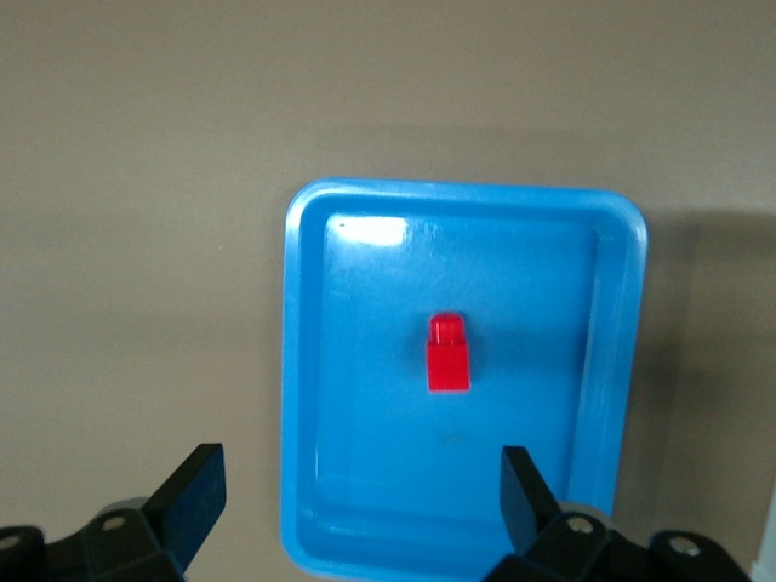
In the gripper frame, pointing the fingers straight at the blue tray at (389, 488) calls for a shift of 0.8 centimetres to the right and 12.6 centimetres down.
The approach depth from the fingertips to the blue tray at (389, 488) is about 23.5 centimetres.
